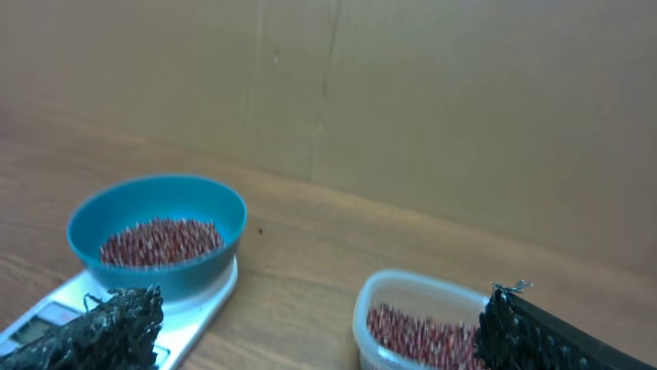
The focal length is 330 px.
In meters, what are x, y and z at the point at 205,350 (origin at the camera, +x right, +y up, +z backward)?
(-0.119, -0.166, -0.328)

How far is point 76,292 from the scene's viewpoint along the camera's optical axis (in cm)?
33.8

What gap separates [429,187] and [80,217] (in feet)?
1.69

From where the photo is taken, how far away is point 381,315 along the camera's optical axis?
1.180 ft

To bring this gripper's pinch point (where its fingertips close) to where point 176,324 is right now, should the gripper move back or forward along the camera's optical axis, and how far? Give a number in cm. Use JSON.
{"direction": "forward", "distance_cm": 22.9}

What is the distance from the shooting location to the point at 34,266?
1.260 ft

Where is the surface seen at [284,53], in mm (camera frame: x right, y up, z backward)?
(-72, 227, -583)

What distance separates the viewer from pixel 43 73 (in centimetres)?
73.8

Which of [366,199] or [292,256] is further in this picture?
[366,199]

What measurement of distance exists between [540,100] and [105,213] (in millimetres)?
611

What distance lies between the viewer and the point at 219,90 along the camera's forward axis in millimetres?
643

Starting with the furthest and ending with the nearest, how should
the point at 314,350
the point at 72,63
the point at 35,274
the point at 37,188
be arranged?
1. the point at 72,63
2. the point at 37,188
3. the point at 35,274
4. the point at 314,350

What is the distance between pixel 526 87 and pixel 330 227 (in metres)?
0.37

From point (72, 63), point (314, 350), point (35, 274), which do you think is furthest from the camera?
point (72, 63)

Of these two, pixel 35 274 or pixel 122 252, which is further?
pixel 35 274

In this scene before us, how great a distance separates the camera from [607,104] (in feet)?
1.60

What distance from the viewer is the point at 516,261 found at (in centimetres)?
54.3

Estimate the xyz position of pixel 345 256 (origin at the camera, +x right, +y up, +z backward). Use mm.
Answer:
(29, -106, -487)

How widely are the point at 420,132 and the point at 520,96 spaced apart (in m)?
0.16

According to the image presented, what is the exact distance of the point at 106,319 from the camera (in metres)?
0.07

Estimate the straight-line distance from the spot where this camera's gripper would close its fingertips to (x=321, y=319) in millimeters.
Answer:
314

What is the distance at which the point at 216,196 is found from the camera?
413 millimetres

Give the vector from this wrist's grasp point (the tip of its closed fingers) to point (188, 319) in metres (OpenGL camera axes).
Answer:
(-0.137, -0.100, -0.236)

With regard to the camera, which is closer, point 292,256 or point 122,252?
point 122,252

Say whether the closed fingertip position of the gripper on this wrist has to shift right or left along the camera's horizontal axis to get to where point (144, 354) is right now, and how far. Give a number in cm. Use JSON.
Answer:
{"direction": "left", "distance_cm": 4.7}

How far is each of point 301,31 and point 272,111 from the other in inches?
5.96

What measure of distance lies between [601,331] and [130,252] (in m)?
0.58
